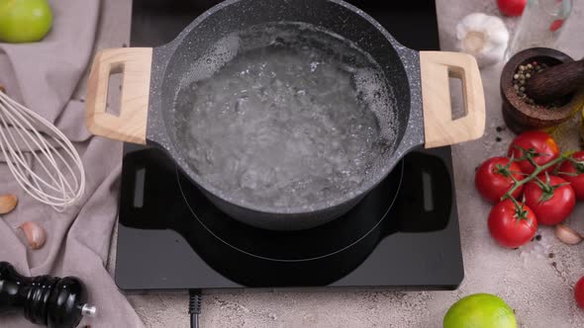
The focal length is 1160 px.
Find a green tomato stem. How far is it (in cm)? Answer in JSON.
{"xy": [533, 176], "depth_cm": 94.3}
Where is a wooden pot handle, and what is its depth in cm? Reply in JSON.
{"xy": [130, 94], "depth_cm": 87.3}
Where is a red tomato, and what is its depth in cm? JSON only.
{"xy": [497, 179], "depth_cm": 96.3}
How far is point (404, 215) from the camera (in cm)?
95.0
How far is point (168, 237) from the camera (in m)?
0.94
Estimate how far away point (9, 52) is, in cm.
99.5
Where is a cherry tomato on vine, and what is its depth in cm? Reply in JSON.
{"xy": [534, 150], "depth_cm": 96.2}
